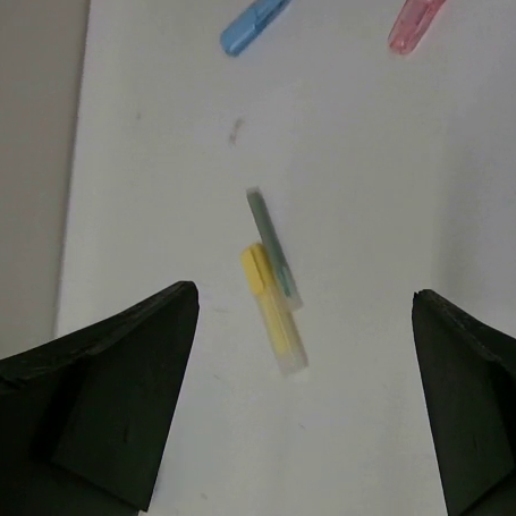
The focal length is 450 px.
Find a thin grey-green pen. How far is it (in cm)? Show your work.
Position in the image: (271, 244)
Endpoints: (251, 188), (295, 308)
Size in pixels = √((295 − 251)² + (308 − 188)²) = 128 px
True size ≈ 12.0 cm
Distance = focal length × true size / size in pixels = 450 × 12.0 / 128 = 42.2 cm
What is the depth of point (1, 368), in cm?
8.0
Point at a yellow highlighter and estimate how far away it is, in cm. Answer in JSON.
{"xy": [273, 323], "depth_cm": 37.8}
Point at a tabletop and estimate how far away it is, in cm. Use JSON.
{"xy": [75, 200], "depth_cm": 59.2}
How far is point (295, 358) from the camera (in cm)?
36.9
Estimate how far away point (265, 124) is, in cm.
41.2
